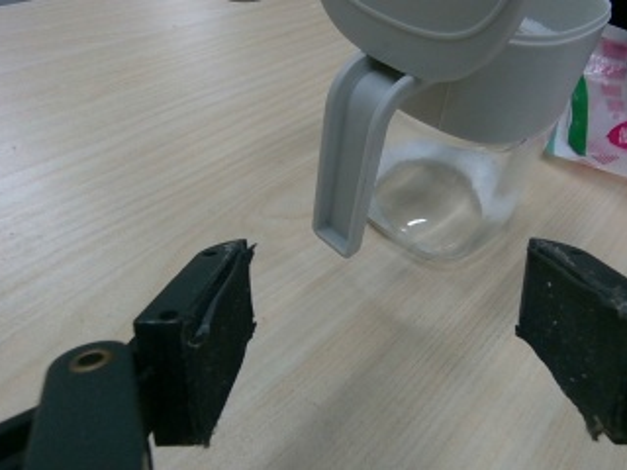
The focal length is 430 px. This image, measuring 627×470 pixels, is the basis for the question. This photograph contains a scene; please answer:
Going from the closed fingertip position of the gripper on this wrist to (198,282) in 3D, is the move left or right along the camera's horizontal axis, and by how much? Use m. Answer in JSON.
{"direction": "left", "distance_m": 0.041}

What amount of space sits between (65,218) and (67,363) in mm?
165

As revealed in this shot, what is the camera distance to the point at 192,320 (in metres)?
0.070

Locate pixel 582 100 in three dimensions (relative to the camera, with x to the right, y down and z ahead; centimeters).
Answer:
(16.2, -8.1, 24.1)

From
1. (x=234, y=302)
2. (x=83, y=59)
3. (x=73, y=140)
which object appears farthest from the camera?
(x=83, y=59)

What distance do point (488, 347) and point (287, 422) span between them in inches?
3.28

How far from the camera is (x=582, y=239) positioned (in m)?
0.205

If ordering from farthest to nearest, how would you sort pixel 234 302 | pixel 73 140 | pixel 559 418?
1. pixel 73 140
2. pixel 559 418
3. pixel 234 302

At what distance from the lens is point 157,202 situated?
0.218 metres

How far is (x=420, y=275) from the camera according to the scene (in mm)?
189

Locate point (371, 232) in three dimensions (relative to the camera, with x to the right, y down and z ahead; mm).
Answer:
(29, -1, 207)

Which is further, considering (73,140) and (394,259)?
(73,140)

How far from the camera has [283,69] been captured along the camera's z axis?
0.317 metres

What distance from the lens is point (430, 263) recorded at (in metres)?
0.194

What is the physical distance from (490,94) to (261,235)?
4.67 inches

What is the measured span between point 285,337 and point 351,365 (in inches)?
1.10

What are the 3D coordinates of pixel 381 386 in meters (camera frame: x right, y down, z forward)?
(0.025, 0.056, 0.154)

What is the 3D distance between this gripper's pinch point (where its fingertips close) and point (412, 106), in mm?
65

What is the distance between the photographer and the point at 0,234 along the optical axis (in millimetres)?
202

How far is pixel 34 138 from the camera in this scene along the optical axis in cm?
25.1

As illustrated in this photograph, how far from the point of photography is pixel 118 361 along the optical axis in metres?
0.067

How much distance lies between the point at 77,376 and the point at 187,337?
1.5 centimetres

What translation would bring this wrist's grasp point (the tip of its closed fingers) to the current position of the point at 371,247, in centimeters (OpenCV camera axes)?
(0.8, -0.2, 8.8)

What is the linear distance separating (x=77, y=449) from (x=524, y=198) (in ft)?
0.756

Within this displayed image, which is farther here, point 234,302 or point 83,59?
point 83,59

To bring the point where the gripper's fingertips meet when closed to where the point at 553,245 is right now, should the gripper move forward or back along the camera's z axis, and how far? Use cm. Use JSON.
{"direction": "back", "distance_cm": 2.3}

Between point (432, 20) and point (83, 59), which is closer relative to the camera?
point (432, 20)
